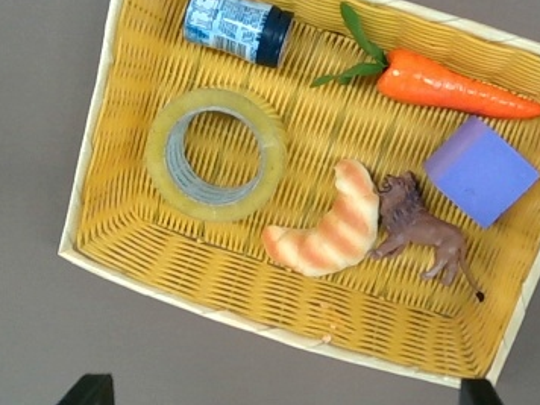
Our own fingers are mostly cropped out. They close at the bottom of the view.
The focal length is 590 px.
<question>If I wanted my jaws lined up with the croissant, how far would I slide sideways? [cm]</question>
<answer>right: 1.3 cm</answer>
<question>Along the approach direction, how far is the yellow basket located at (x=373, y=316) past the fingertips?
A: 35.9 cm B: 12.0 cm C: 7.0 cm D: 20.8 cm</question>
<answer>A</answer>
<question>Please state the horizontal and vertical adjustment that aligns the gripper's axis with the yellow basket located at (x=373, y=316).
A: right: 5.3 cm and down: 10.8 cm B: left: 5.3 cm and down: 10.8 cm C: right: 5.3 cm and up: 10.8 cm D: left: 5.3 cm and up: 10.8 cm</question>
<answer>A</answer>
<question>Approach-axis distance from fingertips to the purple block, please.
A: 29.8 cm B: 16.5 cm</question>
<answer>A</answer>
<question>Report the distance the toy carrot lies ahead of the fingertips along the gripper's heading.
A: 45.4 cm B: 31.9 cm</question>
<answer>B</answer>
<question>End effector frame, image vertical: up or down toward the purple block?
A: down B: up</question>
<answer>B</answer>
